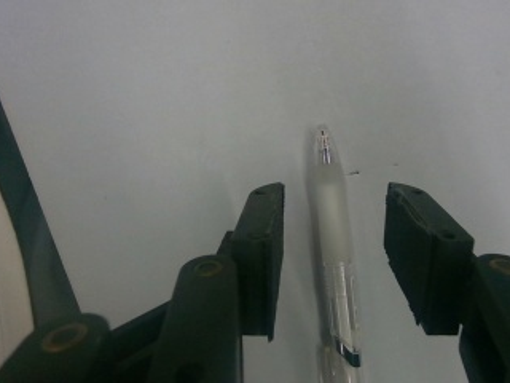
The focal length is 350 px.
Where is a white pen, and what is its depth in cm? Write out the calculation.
Position in the image: (335, 249)
Endpoints: (320, 254), (351, 252)
Size in the image = sqrt((351 - 320)**2 + (254 - 252)**2) = 31 px
Actual size ~ 1.3 cm
Distance = focal length * actual size / size in the image = 350 * 1.3 / 31 = 14.7 cm
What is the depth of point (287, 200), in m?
0.147
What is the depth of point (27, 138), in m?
0.133
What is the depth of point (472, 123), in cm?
15.7
